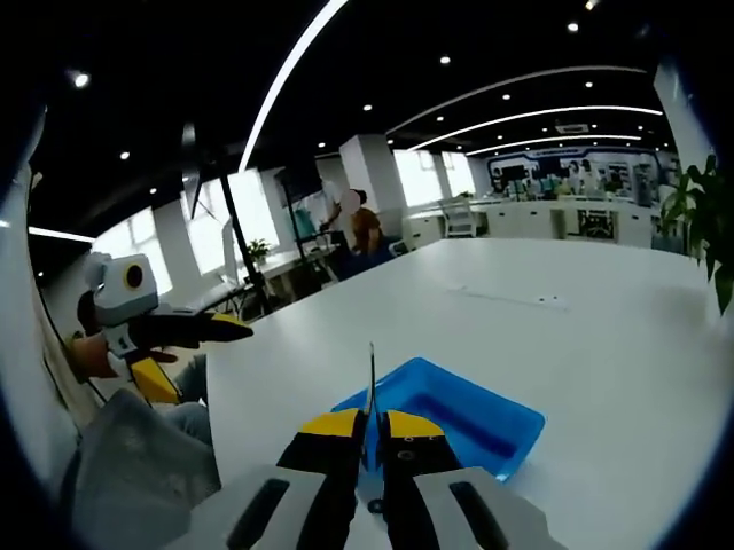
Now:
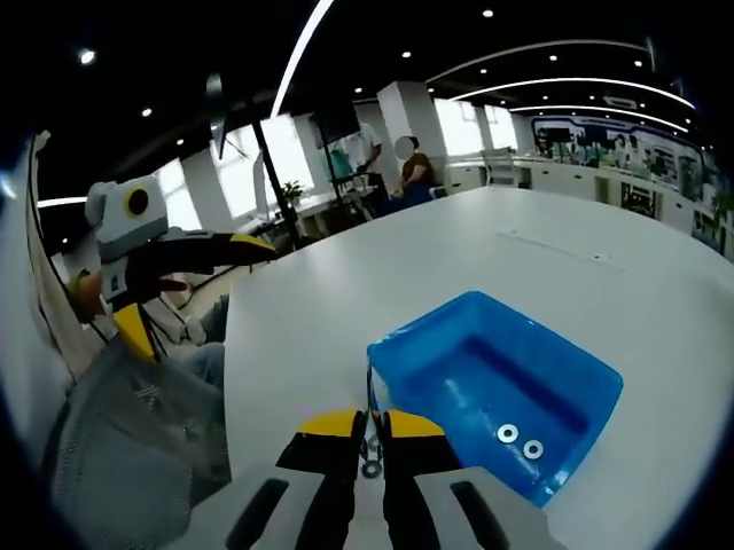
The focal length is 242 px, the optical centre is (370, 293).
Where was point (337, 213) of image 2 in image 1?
[302, 272]
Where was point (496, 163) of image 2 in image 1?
[453, 210]
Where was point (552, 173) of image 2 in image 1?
[508, 214]
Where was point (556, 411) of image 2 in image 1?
[496, 446]
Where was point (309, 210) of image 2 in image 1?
[275, 270]
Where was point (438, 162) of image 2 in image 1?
[397, 214]
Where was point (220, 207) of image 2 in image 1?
[189, 262]
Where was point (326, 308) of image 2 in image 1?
[297, 375]
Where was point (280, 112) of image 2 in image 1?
[247, 167]
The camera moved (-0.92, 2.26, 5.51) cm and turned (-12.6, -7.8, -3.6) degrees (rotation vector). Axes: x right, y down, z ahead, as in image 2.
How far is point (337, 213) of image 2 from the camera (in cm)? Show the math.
Same point in image 1: (302, 272)
Lens distortion: small
Corrected for the turn = (302, 272) rotated by (12.6, 7.8, 3.6) degrees = (337, 214)
Parallax in y = 214 - 213 = 1 px, too small to triangulate
Estimated depth ≈ 247.5 cm
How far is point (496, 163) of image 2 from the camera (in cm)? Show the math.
Same point in image 1: (453, 210)
Lens distortion: too large to triangulate
Estimated depth ≈ 225.6 cm
